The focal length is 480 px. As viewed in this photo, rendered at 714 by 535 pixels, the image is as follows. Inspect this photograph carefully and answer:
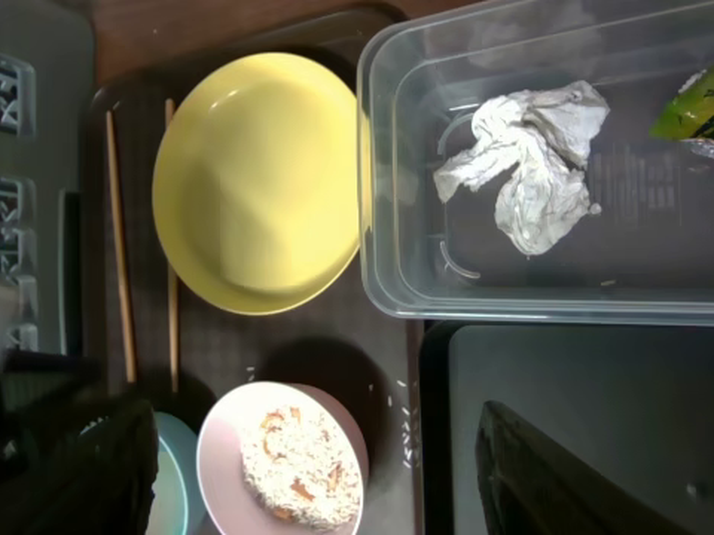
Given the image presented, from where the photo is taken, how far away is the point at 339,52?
333 mm

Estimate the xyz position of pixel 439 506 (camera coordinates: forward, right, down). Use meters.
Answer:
(0.309, 0.051, 0.150)

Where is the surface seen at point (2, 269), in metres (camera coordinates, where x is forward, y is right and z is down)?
(0.345, -0.274, 0.002)

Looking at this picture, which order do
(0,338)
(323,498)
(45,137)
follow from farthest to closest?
(45,137)
(323,498)
(0,338)

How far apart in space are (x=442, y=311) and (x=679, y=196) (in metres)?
0.148

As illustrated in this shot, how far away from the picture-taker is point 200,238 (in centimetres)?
37.1

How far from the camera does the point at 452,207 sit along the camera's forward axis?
0.302m

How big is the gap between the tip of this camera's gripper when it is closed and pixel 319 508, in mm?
262

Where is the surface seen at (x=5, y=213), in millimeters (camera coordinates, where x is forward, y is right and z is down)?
(349, -274, -42)

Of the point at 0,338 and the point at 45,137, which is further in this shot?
the point at 45,137

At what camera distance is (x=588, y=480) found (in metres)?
0.067

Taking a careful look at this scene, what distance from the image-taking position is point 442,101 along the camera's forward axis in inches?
11.25

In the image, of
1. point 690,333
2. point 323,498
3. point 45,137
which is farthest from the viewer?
point 45,137

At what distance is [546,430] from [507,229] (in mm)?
118

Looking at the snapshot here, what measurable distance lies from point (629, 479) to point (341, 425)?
16.0 cm

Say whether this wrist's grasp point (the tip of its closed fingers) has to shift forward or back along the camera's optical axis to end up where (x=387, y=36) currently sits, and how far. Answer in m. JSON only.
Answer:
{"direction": "forward", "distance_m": 0.122}

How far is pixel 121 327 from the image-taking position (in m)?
0.403

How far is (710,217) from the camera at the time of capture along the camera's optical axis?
25.8 centimetres

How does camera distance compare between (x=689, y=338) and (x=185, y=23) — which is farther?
(x=185, y=23)

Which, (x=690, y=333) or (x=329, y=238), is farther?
(x=329, y=238)

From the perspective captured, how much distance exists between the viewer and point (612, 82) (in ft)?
0.893

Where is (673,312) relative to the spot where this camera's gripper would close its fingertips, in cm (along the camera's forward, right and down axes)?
(9.1, 12.3, -1.8)

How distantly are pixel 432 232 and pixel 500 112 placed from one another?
0.079 meters

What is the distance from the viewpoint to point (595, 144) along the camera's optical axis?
0.900 feet

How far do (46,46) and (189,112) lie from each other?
152mm

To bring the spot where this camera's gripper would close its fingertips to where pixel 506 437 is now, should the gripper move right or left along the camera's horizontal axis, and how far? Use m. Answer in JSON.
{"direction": "right", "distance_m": 0.034}

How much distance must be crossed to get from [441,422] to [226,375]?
0.537 ft
